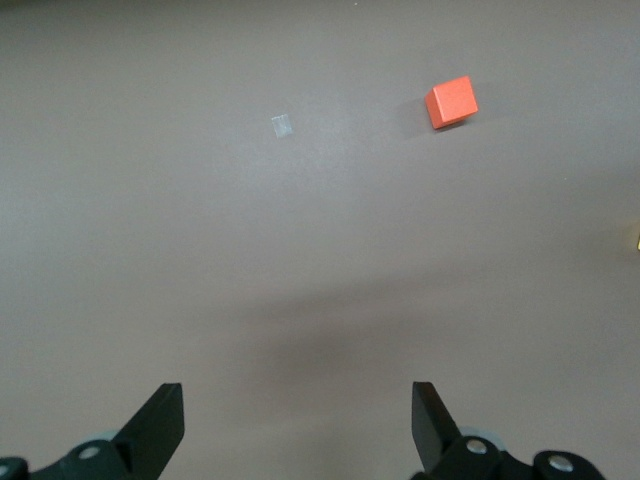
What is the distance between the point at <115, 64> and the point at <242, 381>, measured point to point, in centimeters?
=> approx. 50.7 centimeters
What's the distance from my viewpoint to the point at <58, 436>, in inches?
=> approx. 24.2 inches
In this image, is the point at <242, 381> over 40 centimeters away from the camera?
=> yes
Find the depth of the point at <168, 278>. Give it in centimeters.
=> approx. 58.8 centimeters
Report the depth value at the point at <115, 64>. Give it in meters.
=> approx. 0.555 meters
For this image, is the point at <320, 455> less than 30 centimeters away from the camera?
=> no
